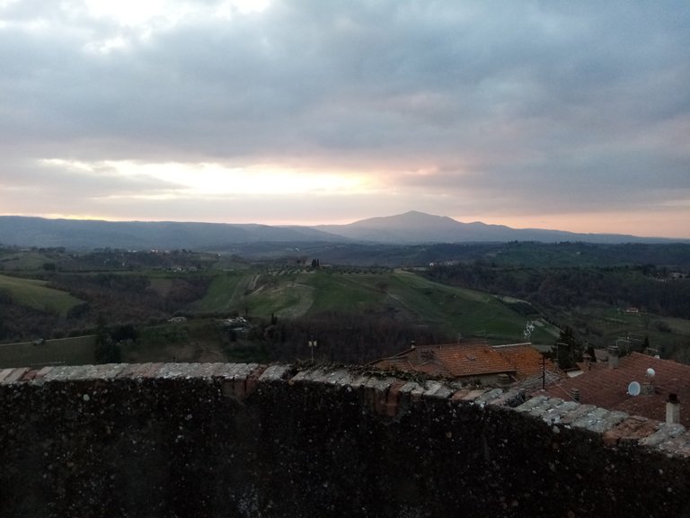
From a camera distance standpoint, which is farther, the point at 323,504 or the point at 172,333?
the point at 172,333

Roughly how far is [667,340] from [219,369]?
182 ft

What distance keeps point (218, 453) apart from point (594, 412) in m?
3.06

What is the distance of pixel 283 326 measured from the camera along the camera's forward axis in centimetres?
4888

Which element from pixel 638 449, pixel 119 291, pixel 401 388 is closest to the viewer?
pixel 638 449

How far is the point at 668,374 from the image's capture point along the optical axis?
1430 centimetres

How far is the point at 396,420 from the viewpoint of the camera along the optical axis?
419 cm

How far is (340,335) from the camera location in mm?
46969

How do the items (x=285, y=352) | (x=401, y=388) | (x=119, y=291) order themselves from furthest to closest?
1. (x=119, y=291)
2. (x=285, y=352)
3. (x=401, y=388)

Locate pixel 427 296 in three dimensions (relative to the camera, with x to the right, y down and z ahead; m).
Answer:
(11.25, 5.10, 71.12)

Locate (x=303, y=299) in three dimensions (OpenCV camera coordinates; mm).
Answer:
(-5125, 5015, 63750)

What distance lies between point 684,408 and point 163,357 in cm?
3948

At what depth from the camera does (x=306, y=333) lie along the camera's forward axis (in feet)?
157

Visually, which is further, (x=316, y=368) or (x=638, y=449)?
(x=316, y=368)

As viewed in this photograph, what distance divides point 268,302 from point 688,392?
5397cm

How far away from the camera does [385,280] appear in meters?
76.3

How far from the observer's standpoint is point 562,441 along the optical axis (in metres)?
3.52

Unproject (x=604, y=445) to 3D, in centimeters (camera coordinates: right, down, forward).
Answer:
(167, 120, 335)

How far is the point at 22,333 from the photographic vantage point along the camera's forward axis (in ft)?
154

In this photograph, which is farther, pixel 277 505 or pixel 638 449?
pixel 277 505

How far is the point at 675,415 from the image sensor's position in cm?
663

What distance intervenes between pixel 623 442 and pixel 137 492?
3.95m

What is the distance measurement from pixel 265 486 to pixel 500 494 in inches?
76.8
